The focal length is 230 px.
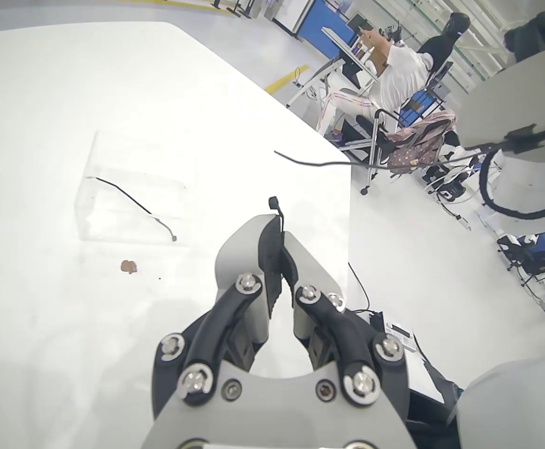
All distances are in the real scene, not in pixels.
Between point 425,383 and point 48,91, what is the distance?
1.045m

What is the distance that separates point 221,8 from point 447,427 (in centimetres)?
507.3

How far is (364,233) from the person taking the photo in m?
1.744

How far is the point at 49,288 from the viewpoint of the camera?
157 mm

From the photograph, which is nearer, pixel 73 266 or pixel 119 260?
pixel 73 266

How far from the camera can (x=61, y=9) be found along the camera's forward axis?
1.347m

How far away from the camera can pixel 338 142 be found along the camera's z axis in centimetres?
228.7

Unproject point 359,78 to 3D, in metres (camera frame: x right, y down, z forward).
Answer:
(0.792, -1.339, 2.039)

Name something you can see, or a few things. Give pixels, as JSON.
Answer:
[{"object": "zip tie", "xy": [274, 203]}]

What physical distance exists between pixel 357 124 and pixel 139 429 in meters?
2.436

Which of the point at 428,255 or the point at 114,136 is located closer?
the point at 114,136

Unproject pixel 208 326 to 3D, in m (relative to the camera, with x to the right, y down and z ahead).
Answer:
(-0.020, 0.032, 0.070)

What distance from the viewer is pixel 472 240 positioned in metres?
2.931

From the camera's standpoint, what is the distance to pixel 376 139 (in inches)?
78.76

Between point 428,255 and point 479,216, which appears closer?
point 428,255

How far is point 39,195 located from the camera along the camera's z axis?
189 mm

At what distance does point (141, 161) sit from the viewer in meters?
0.268

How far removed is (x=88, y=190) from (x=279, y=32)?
16.706 feet
